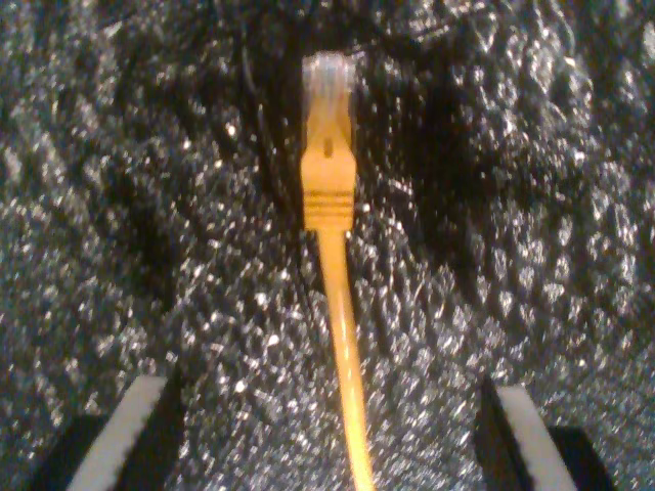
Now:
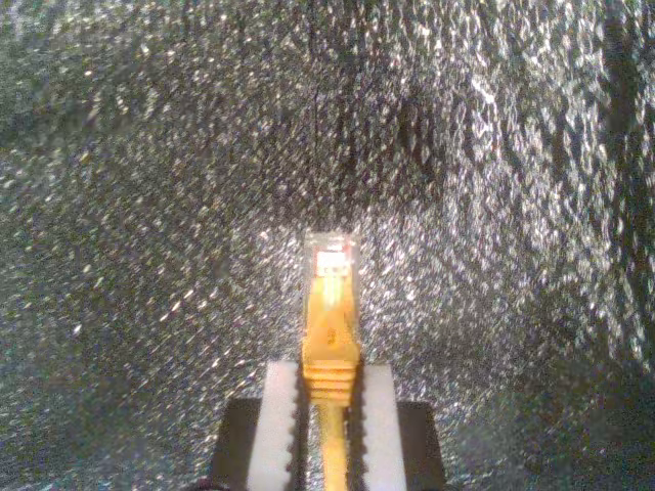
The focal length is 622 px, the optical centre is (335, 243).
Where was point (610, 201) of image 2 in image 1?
out of view
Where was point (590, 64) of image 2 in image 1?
out of view
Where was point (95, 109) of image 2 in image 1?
out of view
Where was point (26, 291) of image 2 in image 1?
out of view
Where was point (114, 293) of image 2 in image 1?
out of view
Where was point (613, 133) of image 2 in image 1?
out of view
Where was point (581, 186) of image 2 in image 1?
out of view
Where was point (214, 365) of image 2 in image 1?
out of view
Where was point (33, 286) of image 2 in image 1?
out of view
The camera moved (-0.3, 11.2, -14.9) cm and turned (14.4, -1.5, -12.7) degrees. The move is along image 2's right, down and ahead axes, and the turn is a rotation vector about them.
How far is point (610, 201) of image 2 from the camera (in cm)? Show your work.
In image 1: out of view, so can't triangulate
Estimated depth ≈ 31.6 cm
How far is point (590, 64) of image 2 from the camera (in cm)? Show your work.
In image 1: out of view, so can't triangulate
Estimated depth ≈ 29.7 cm
